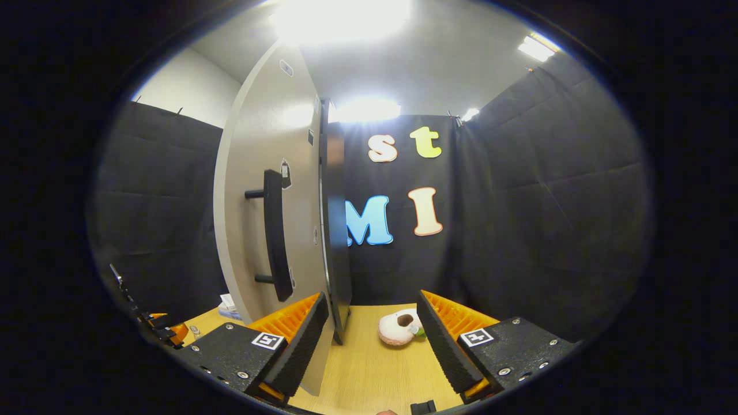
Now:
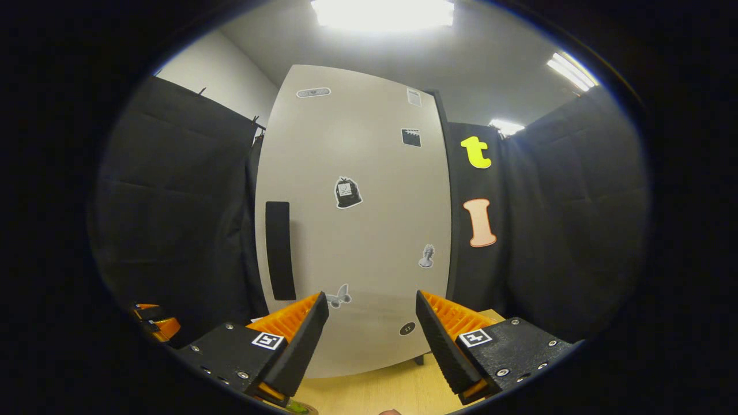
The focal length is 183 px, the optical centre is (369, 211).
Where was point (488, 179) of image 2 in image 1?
[437, 168]
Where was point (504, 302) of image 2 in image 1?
[463, 294]
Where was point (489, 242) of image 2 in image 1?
[435, 231]
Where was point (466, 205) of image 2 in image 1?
[410, 194]
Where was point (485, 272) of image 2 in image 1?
[432, 261]
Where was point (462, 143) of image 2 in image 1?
[411, 134]
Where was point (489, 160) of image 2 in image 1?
[439, 149]
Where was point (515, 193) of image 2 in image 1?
[466, 181]
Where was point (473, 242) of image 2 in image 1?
[417, 231]
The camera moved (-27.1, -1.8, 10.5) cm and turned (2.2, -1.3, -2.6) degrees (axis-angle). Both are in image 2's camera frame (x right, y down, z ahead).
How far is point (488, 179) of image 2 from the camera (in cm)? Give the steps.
Same point in image 1: (437, 168)
Lens distortion: too large to triangulate
Depth by eye ~ 90.0 cm
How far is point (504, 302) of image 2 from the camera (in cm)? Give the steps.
Same point in image 1: (463, 294)
Lens distortion: too large to triangulate
Depth by eye ~ 69.4 cm
